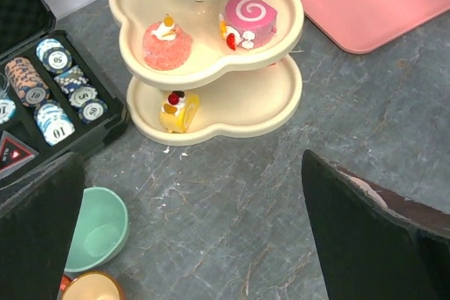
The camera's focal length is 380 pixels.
With 12 o'clock as straight ahead, which is closer to the direction of the teal cup for a viewer in front of the camera looking back at it: 3 o'clock or 9 o'clock?
1) 3 o'clock
2) 9 o'clock
Answer: 1) 3 o'clock
Where would you grab the teal cup, its right or left side, to pull it out toward the nearest side edge of the image?
1) right
2) left
Answer: 2) left
